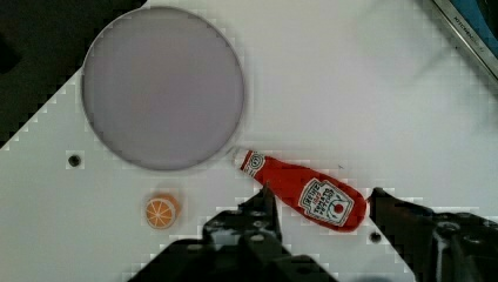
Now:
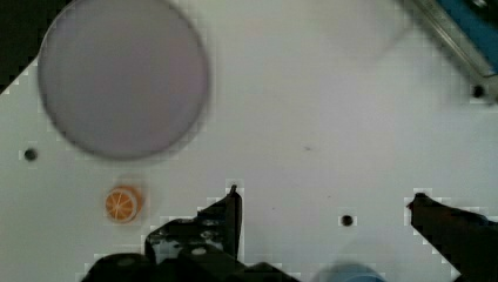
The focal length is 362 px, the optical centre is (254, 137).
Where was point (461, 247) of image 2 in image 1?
on the gripper
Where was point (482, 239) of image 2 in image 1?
on the gripper
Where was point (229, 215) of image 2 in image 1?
on the gripper
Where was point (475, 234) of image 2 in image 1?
on the gripper
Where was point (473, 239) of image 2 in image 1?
on the gripper
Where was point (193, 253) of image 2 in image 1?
on the gripper
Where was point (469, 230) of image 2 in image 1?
on the gripper
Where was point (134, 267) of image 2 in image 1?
on the gripper
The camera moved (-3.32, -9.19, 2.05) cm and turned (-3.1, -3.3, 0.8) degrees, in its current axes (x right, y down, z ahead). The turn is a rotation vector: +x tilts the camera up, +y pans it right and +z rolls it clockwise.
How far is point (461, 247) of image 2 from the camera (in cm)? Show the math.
In image 1: it moves with the camera, so can't triangulate
Estimated depth ≈ 13.2 cm
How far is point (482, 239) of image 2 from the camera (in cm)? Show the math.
In image 1: it moves with the camera, so can't triangulate
Estimated depth ≈ 12.0 cm
